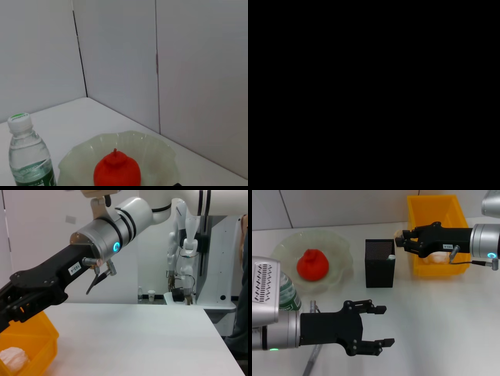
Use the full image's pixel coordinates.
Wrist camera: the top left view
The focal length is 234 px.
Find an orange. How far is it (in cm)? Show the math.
Pixel: (116, 171)
Edges: (95, 167), (138, 167)
Apparent size = 138 − 95 = 43 px
True size ≈ 7.7 cm
Distance from the camera = focal length × true size / apparent size = 234 × 7.7 / 43 = 41.9 cm
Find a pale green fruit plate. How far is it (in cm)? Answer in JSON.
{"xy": [155, 151], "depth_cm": 47.2}
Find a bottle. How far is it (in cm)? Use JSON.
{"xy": [29, 158], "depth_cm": 35.3}
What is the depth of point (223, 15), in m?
0.38
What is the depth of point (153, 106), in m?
0.59
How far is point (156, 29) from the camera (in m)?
0.51
